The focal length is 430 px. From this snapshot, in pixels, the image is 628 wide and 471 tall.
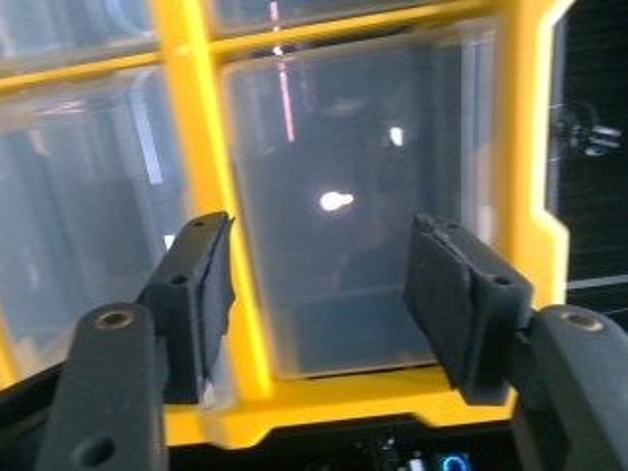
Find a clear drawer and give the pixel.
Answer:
(362, 197)

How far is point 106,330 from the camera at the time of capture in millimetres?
64

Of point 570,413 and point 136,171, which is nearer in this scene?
point 570,413

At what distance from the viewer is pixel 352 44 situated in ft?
0.41

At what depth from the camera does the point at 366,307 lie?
0.15 m

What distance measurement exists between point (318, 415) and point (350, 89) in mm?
111

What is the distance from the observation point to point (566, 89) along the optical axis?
192.0cm

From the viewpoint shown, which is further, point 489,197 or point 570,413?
point 489,197

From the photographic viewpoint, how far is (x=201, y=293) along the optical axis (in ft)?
0.26

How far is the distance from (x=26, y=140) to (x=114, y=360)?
10.5 cm

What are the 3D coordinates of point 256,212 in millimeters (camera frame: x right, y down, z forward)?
(-19, -7, 141)

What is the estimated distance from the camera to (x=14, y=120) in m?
0.13

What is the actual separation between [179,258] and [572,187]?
235.3 cm

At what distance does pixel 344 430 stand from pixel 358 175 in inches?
45.84

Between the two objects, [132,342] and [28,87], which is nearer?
[132,342]

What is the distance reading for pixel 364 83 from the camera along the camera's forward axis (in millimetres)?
130

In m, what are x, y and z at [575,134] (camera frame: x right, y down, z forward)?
(1.156, -0.448, 1.959)

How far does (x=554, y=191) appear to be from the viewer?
208.1cm
